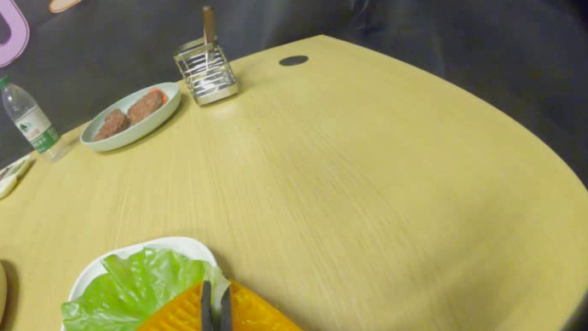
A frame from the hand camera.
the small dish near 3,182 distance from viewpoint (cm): 39.2
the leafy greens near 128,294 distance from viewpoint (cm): 14.6
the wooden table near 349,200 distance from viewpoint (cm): 22.1
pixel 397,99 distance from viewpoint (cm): 32.9
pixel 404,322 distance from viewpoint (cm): 13.2
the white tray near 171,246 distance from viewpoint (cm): 18.6
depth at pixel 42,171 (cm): 41.8
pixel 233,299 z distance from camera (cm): 12.1
